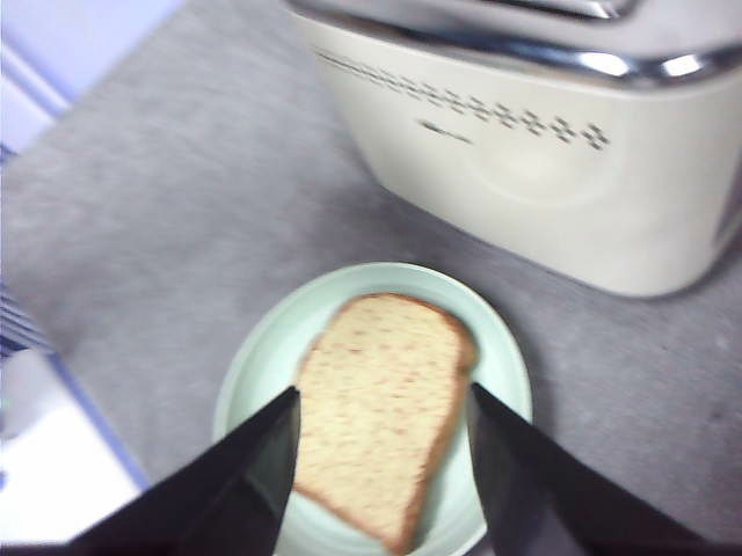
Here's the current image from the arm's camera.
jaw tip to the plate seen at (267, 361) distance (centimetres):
26
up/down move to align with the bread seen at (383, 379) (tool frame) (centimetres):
down: 11
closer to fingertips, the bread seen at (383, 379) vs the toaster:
toaster
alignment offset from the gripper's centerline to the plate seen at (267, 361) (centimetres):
left: 8; down: 12
